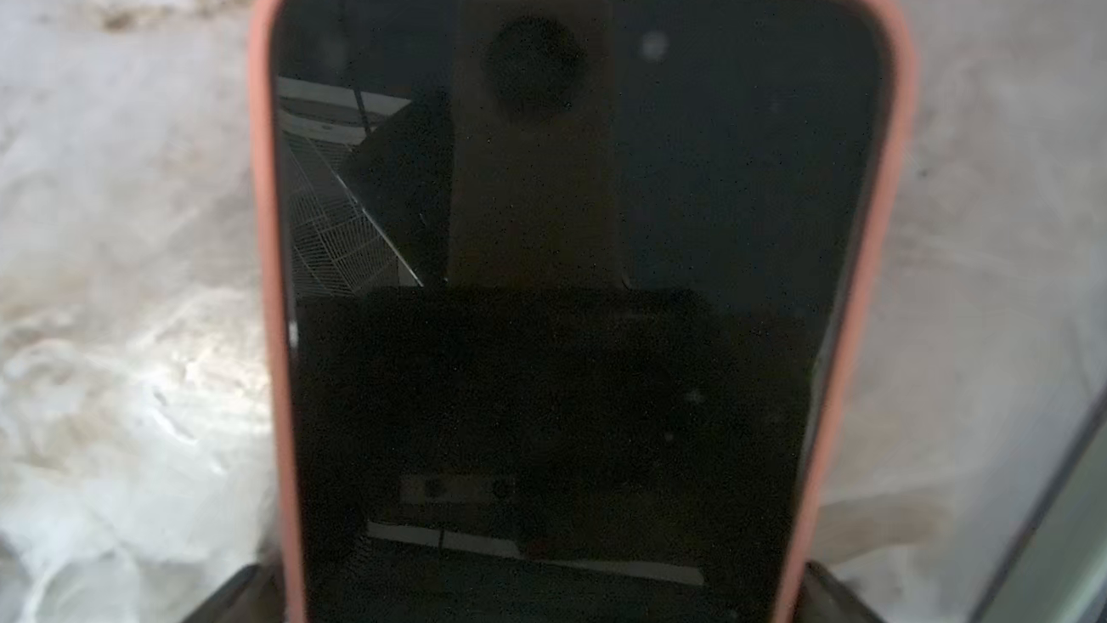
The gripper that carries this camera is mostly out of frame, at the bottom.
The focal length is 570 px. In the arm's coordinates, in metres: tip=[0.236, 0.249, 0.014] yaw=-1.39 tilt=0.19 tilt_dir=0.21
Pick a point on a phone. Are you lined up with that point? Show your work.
Phone: at (578, 139)
Spot straight below the gripper: (538, 592)
Error right in the picture ~ 0.005 m
Error up in the picture ~ 0.070 m
Picture right, in the arm's axes = (cos(yaw), sin(yaw)) = (cos(-1.39), sin(-1.39)) = (0.180, -0.984)
Picture up, in the arm's axes = (-sin(yaw), cos(yaw)) = (0.984, 0.180)
Move = error right * picture right + error up * picture up = 0.005 * (0.180, -0.984) + 0.070 * (0.984, 0.180) = (0.070, 0.008) m
Goal = tip + move = (0.236, 0.249) + (0.070, 0.008) = (0.306, 0.257) m
Distance to move = sqrt(0.070**2 + 0.008**2) = 0.070 m
Lined up (within 0.02 m)? 0.070 >= 0.02, so no
